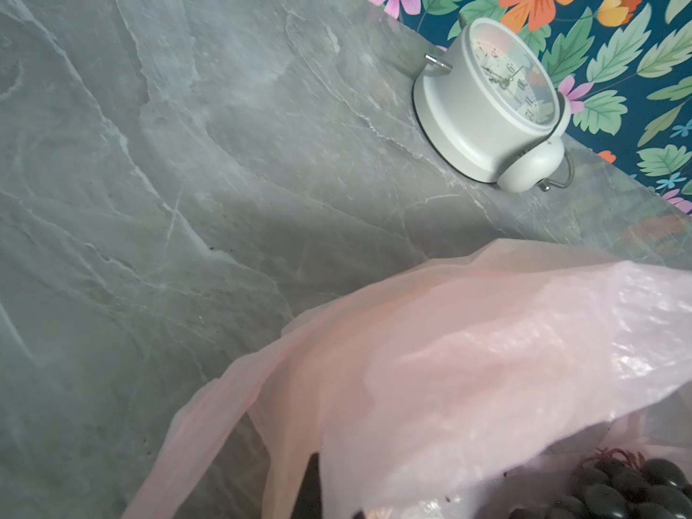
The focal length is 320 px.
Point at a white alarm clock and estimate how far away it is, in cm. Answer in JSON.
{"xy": [492, 110], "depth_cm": 23.1}
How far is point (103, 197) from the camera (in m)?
0.147
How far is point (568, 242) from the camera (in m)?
0.313
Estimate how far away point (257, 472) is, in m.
0.139
